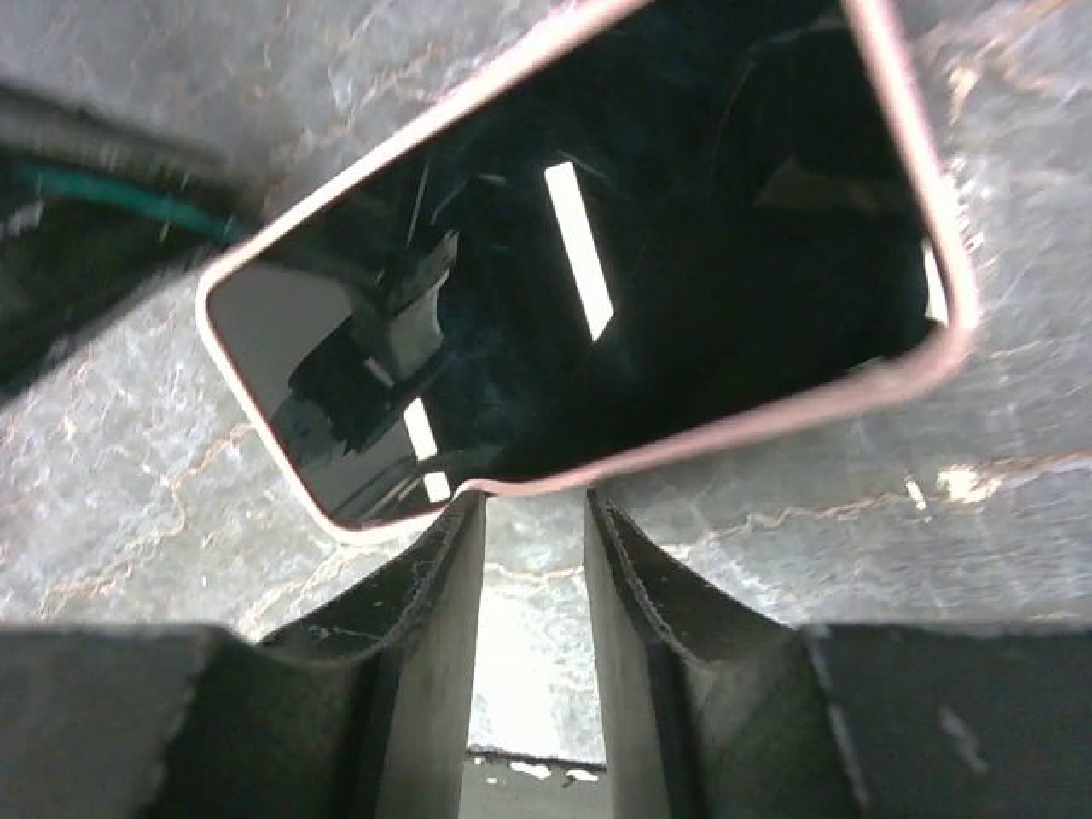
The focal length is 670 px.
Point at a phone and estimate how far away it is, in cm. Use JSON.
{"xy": [673, 243], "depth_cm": 11.9}
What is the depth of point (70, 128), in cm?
11.4
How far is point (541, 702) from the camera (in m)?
0.186
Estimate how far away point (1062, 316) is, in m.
0.105
